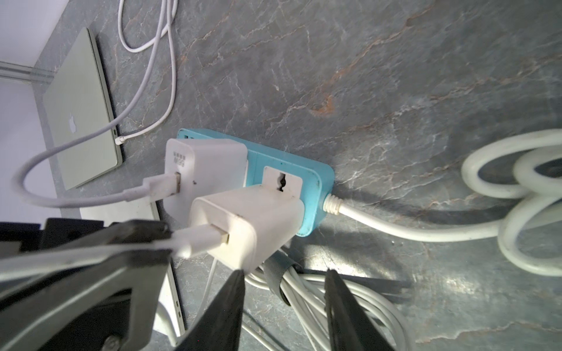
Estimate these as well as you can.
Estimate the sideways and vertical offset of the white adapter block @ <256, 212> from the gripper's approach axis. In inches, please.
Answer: Left: 0.5 in, up: 1.0 in.
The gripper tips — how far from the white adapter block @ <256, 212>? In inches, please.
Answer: Approx. 1.3 in.
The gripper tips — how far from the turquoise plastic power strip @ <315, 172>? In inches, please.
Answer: Approx. 2.6 in.
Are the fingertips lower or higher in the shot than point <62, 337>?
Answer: Higher.
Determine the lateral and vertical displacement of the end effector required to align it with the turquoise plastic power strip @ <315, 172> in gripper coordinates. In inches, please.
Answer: Right: 0.8 in, up: 1.1 in.
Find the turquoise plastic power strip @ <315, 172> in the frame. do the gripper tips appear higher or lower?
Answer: Lower.
